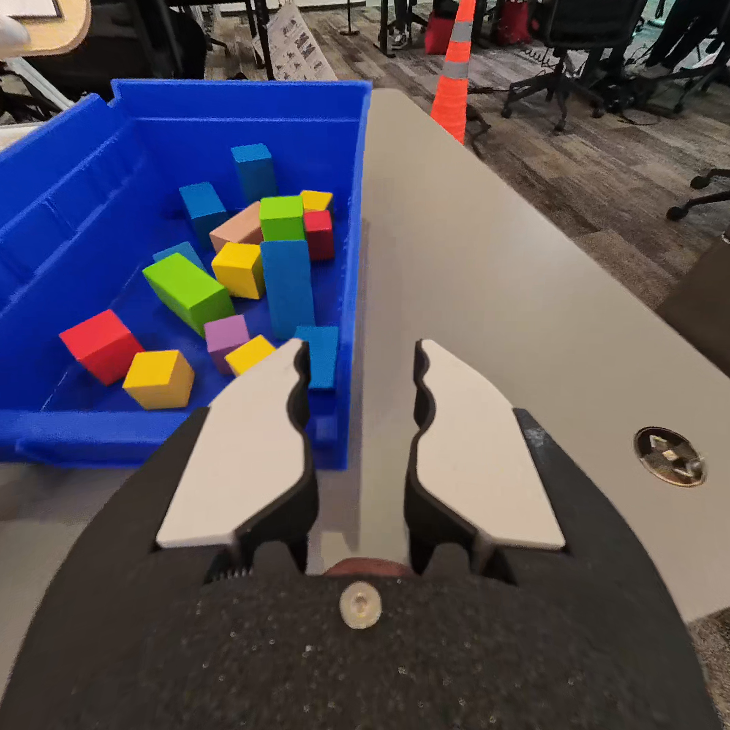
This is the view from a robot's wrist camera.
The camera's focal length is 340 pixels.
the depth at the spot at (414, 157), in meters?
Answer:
Close to 0.429 m.
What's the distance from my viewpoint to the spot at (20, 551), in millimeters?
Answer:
Roughly 163 mm.
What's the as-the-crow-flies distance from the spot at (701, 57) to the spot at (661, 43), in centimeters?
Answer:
approx 50.6 cm
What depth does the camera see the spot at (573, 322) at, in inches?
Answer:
Approximately 9.8 in.
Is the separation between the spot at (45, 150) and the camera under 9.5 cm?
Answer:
No
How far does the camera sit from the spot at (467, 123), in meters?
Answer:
Approximately 2.300 m.
